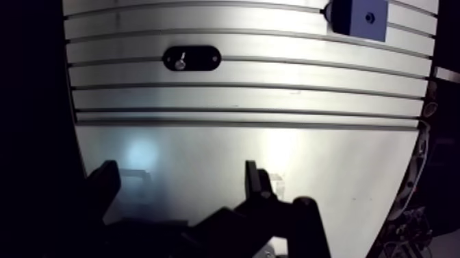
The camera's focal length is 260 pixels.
(1) What's the real length of the black oval fixture, longest dimension (inches)? Use a full sentence.
Solution: End to end, the black oval fixture spans about 4.1 inches.
